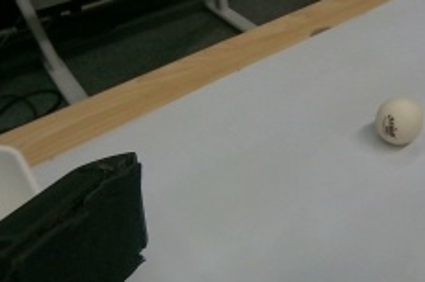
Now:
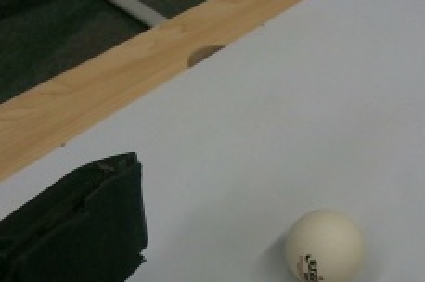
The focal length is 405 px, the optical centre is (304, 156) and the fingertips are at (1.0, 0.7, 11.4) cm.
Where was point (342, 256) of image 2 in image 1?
[409, 117]
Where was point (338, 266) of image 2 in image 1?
[407, 122]
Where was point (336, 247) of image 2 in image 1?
[406, 111]
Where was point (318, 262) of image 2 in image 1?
[395, 118]
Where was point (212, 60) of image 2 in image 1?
[327, 33]
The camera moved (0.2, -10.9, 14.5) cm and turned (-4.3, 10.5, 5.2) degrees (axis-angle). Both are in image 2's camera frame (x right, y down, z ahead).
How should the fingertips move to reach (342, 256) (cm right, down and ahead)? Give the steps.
Same point in image 1: (409, 117)
Lens distortion: small
Corrected for the turn = (409, 117) rotated by (4.3, -10.5, -5.2) degrees = (328, 82)
Disparity in y = 82 − 256 = -174 px
Pixels from centre = 82 − 156 = -74 px
Depth = (focal length × move down − pixels from centre × move ahead) ÷ disparity = (405 × (-10.9) − (-74) × 14.5) ÷ (-174) = (-4414.5 − (-1073)) ÷ (-174) = -3341.5 ÷ (-174) = 19.2 cm
Right of the camera = (x − centre x) × depth ÷ focal length = (342 − 304) × 19.2 ÷ 405 = 1.8 cm
Down from the camera = (y − centre y) × depth ÷ focal length = (256 − 156) × 19.2 ÷ 405 = 4.7 cm
Offset = (right, down, depth) − fingertips = (1.8, 4.7, 19.2) − (1.0, 0.7, 11.4) = (0.8, 4.0, 7.8) cm
Would closing now pinch that exact spot? no
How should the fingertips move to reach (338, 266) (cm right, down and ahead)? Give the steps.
Same point in image 1: (407, 122)
Lens distortion: small
Corrected for the turn = (407, 122) rotated by (4.3, -10.5, -5.2) degrees = (327, 87)
Disparity in y = 87 − 266 = -179 px
Pixels from centre = 87 − 156 = -69 px
Depth = (focal length × move down − pixels from centre × move ahead) ÷ disparity = (405 × (-10.9) − (-69) × 14.5) ÷ (-179) = (-4414.5 − (-1000.5)) ÷ (-179) = -3414 ÷ (-179) = 19.1 cm
Right of the camera = (x − centre x) × depth ÷ focal length = (338 − 304) × 19.1 ÷ 405 = 1.6 cm
Down from the camera = (y − centre y) × depth ÷ focal length = (266 − 156) × 19.1 ÷ 405 = 5.2 cm
Offset = (right, down, depth) − fingertips = (1.6, 5.2, 19.1) − (1.0, 0.7, 11.4) = (0.6, 4.5, 7.7) cm
Would closing now pinch that exact spot? no
